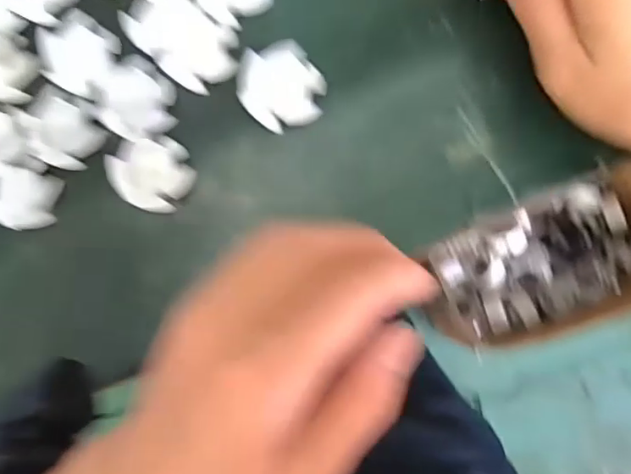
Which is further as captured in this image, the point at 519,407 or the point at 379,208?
the point at 519,407

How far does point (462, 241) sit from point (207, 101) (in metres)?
0.65

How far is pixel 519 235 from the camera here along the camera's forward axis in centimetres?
84.0

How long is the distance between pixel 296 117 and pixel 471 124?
0.09 m

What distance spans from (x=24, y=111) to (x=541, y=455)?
0.99 meters

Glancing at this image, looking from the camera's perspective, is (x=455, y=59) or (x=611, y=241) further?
(x=611, y=241)

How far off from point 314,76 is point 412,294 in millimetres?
153

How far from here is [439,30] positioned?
0.962ft

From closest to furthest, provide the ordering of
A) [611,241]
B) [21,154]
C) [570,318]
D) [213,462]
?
[213,462]
[21,154]
[570,318]
[611,241]

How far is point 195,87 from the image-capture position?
0.955 feet

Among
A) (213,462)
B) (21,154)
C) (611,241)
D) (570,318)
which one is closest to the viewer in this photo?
(213,462)

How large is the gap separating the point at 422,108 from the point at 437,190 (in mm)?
43

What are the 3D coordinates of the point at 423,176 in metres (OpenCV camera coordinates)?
(0.053, -0.030, 0.285)

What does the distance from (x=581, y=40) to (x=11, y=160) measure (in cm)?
28.5

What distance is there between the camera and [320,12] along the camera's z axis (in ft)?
1.00

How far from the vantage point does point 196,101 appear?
0.29m

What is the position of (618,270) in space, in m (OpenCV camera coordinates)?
(0.491, 0.062, 0.942)

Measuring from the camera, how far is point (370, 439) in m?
0.17

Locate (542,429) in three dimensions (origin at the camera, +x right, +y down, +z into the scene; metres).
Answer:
(0.395, 0.346, 0.964)

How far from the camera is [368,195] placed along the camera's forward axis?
287 mm

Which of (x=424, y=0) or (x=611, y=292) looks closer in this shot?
(x=424, y=0)

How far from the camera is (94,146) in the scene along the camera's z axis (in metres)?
0.29

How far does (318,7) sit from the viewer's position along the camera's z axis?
304 mm
